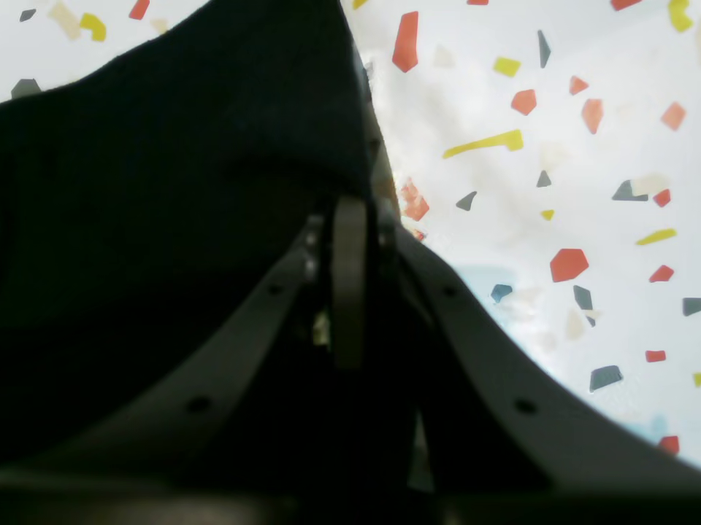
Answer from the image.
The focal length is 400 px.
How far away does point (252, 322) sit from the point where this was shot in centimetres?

7.7

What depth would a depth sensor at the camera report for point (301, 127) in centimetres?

13.6

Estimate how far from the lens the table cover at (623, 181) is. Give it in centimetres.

14.3

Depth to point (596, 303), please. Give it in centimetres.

14.8

